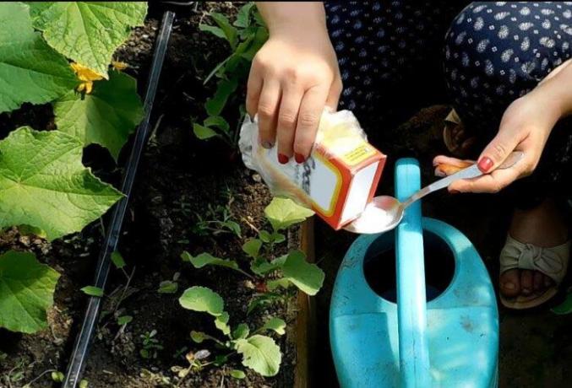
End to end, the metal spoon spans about 0.2 m.
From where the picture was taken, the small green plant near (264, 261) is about 1.5 m away.
